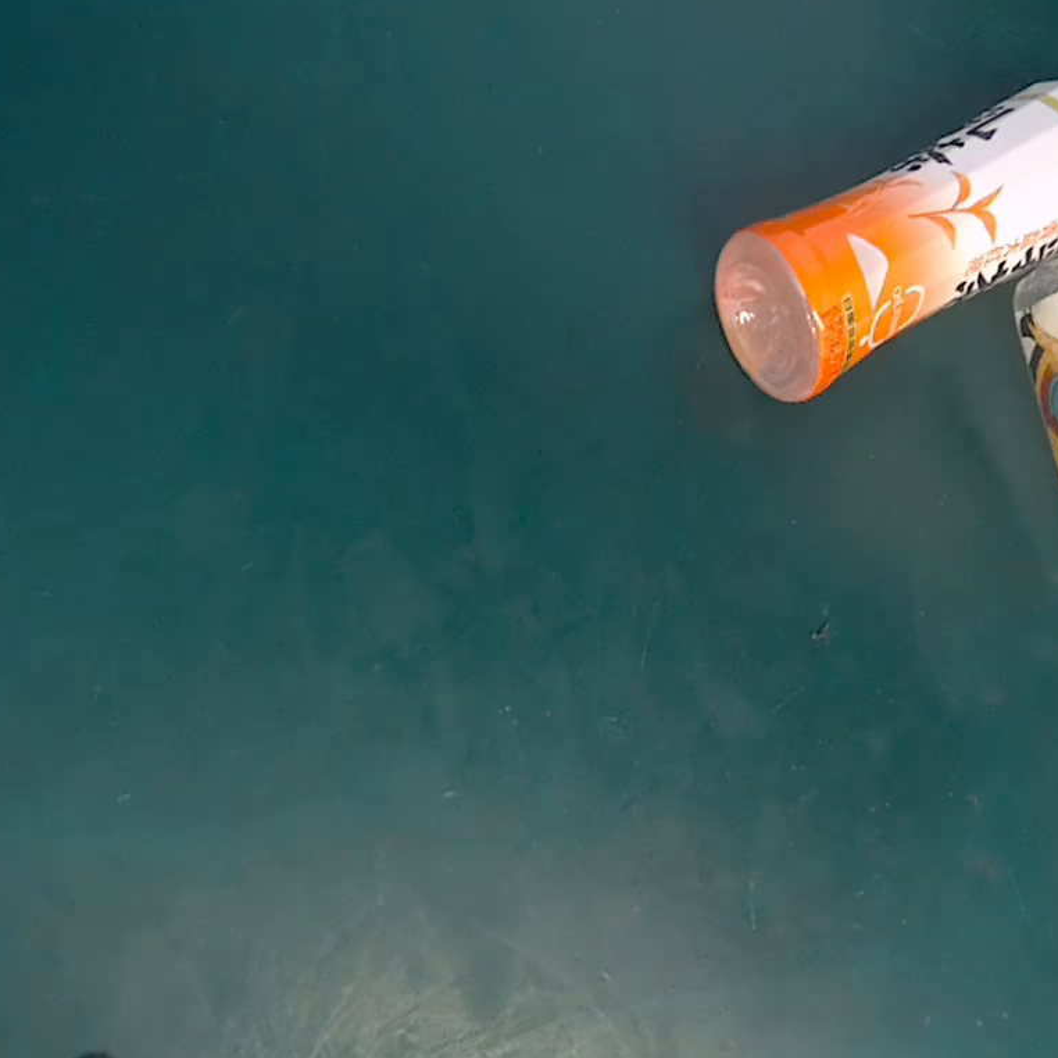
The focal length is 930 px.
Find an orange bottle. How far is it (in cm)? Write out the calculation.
Position in the image: (1011, 190)
Edge pixels: (912, 155), (979, 290)
Span in the image = sqrt((979 - 912)^2 + (290 - 155)^2) = 151 px
Physical span ≈ 5.1 cm
Distance from the camera = focal length * physical span / span in the image = 930 * 5.1 / 151 = 31.4 cm
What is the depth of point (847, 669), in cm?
35.4
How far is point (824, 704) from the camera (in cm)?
35.0
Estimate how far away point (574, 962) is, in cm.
31.9
